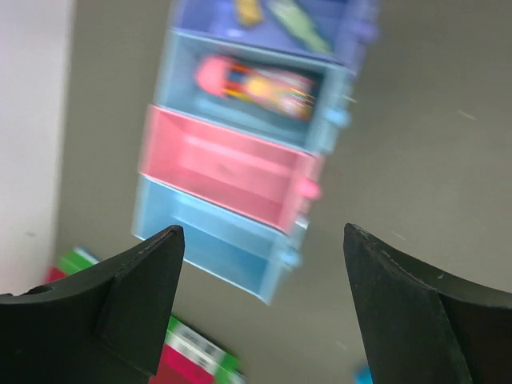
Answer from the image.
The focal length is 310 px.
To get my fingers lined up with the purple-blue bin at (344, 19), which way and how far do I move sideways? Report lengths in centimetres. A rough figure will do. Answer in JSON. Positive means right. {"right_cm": 8}
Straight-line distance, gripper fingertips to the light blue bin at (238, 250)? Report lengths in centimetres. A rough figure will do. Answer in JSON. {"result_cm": 24}
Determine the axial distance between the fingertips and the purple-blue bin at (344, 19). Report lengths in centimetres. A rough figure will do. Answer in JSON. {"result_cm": 25}
